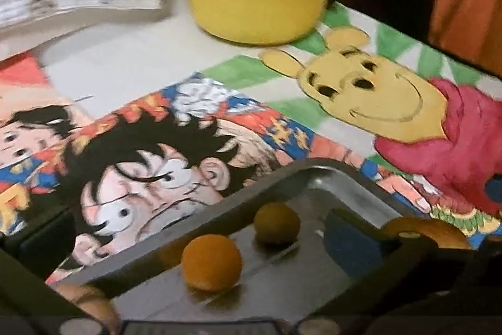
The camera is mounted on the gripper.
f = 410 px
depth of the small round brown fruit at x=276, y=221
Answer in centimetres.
24.7 cm
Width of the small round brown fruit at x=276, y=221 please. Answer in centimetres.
3.1 cm
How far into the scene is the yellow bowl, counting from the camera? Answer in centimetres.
42.7 cm
